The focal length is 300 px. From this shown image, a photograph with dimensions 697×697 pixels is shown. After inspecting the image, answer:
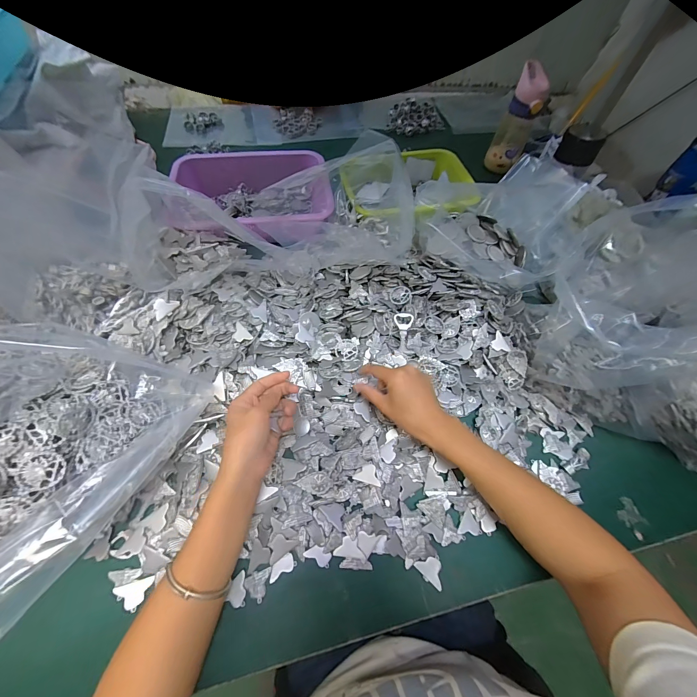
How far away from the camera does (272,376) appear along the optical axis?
0.370 m

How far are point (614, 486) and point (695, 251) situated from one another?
33.0 centimetres

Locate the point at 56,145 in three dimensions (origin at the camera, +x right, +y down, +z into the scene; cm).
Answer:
(-54.5, -37.9, 55.5)

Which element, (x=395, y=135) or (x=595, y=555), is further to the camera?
(x=395, y=135)

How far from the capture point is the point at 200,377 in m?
0.400

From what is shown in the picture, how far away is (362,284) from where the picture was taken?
486 millimetres

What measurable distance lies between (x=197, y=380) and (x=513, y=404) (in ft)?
1.455

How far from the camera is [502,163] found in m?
0.729

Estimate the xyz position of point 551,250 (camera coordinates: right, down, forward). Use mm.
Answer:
(383, -185, 562)

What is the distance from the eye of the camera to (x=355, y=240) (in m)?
0.538

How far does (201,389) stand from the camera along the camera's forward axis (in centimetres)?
39.8

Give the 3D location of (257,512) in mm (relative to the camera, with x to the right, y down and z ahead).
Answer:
(-108, 194, 351)

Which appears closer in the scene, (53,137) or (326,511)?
(326,511)

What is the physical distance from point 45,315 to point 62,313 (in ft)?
0.062

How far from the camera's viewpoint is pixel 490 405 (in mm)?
436

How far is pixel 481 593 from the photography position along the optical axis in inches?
13.08

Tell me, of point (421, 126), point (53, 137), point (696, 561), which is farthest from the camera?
point (696, 561)

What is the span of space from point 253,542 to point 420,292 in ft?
1.348

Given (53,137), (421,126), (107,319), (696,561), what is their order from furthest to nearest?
(696,561) > (421,126) > (53,137) > (107,319)

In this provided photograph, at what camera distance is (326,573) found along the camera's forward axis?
1.092 feet

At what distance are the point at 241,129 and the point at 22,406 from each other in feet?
2.680

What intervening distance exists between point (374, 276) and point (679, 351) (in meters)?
0.370
